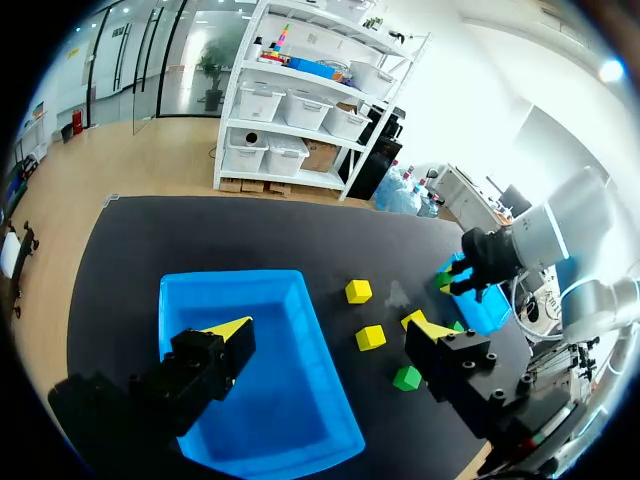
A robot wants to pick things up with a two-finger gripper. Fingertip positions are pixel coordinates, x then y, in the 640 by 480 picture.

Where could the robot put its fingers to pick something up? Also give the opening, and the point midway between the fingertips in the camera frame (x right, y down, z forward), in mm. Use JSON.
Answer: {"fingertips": [[350, 279], [359, 310]], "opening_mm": 59, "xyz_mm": [42, 84, 345]}

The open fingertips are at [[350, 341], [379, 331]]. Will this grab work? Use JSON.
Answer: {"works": true}

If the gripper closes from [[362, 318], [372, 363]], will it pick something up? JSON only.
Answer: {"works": true}

